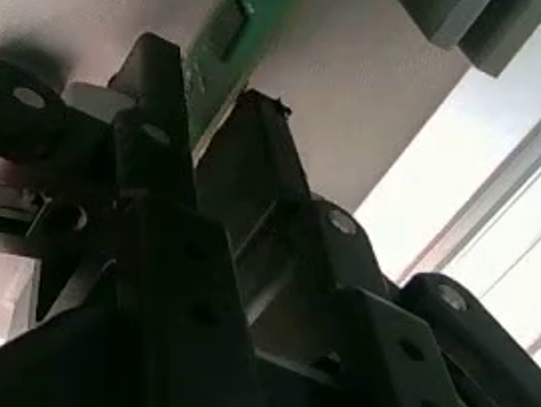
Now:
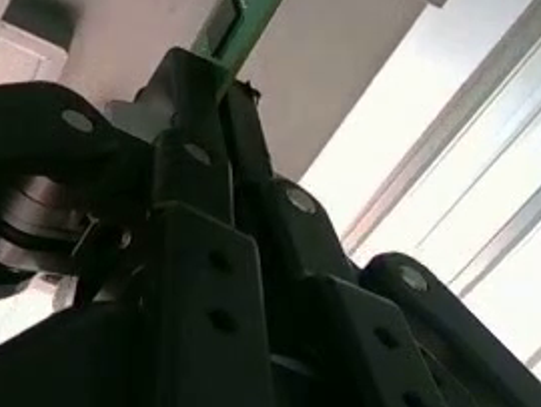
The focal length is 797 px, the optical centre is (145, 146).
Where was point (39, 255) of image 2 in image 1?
moved
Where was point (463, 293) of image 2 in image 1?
hidden
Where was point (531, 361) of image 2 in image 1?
out of view
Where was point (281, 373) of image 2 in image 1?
on the gripper
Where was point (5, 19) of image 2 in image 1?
out of view
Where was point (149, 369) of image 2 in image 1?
on the gripper
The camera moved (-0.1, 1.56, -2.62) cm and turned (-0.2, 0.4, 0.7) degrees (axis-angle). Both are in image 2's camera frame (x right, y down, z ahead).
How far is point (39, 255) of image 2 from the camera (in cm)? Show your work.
In image 1: it moved, so can't triangulate
Depth ≈ 11.3 cm
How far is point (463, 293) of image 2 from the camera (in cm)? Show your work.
In image 1: hidden, so can't triangulate
Depth ≈ 24.5 cm
